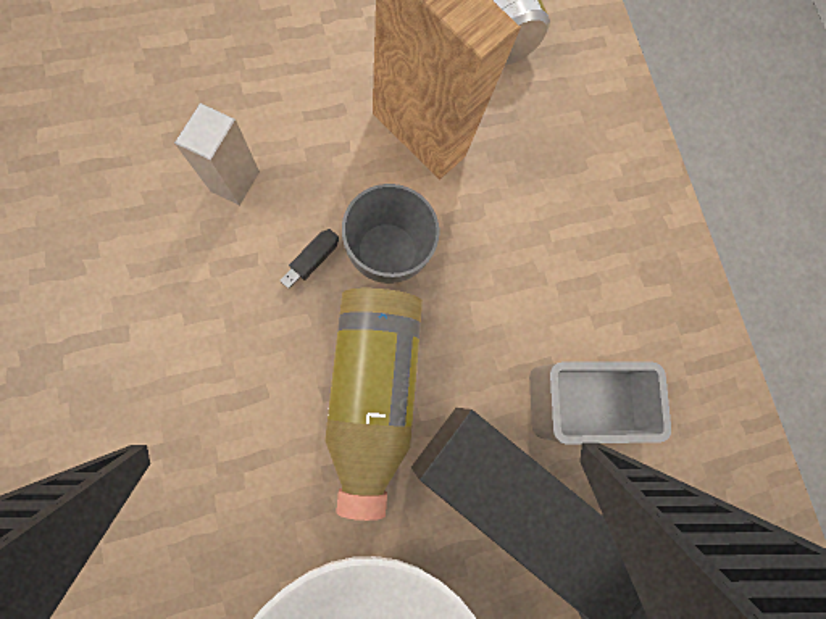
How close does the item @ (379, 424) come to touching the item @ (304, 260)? 3.3 centimeters
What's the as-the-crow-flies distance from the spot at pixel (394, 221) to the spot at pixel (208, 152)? 13.0 centimeters
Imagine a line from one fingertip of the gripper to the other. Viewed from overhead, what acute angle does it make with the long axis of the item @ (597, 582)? 39°
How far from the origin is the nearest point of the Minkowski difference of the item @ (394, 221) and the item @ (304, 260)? 1.0 centimeters
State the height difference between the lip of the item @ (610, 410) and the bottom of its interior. 3.3 centimeters
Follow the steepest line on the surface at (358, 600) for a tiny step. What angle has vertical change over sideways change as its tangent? 11°
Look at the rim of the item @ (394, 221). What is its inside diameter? 5.8 centimeters
